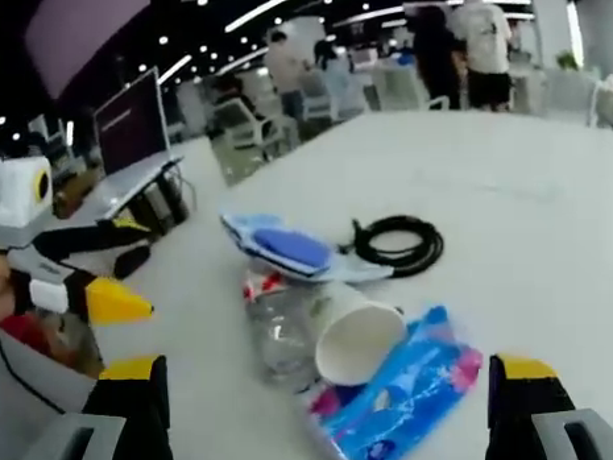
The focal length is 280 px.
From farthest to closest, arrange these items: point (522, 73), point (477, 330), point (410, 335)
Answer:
point (522, 73), point (477, 330), point (410, 335)

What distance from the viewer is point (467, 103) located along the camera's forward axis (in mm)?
2018

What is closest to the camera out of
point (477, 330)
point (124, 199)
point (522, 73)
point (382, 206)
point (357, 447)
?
point (357, 447)

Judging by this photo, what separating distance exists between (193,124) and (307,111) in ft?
10.59

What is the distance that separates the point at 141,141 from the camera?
622mm

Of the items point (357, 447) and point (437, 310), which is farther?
point (437, 310)

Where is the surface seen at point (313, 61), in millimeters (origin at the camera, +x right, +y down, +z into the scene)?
(42, -1808, 2606)

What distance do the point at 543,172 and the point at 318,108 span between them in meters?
2.64

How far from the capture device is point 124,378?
0.07 meters

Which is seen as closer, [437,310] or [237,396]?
[437,310]

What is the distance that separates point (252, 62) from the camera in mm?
4645

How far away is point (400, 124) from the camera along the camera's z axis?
0.84 metres

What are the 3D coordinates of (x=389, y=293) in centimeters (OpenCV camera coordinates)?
(8.8, 6.7, 28.2)

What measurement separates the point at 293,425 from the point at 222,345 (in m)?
0.13

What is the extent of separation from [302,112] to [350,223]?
2843 millimetres

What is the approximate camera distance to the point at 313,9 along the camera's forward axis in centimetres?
414.8

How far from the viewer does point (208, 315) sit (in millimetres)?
331

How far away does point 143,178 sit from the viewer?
0.54m

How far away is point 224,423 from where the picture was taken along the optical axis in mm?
200

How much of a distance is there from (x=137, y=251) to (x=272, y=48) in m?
3.29

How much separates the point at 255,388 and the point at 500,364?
216mm

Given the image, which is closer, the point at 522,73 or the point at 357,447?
the point at 357,447

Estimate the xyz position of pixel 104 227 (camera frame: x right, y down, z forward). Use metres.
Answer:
(-0.213, -0.004, 0.239)
